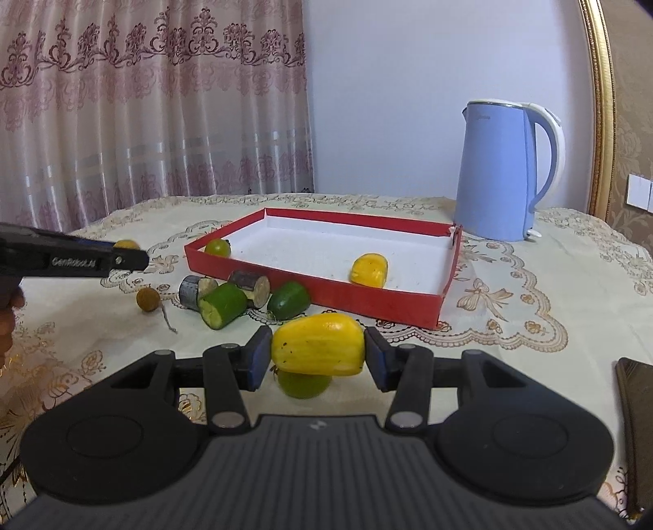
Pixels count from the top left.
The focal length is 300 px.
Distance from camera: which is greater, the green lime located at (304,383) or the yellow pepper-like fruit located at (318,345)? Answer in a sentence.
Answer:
The green lime is the farther one.
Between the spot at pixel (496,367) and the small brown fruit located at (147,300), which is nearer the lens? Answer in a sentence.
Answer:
The spot at pixel (496,367) is closest.
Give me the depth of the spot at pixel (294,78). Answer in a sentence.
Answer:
Its depth is about 127.9 cm.
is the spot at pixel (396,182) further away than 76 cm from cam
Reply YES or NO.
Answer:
YES
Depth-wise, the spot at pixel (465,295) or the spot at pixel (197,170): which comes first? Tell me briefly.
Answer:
The spot at pixel (465,295), it seems.
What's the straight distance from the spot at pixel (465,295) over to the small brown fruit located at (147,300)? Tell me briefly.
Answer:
roughly 33.5 cm
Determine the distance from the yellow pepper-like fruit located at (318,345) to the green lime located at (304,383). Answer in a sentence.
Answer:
It's about 6.9 cm.
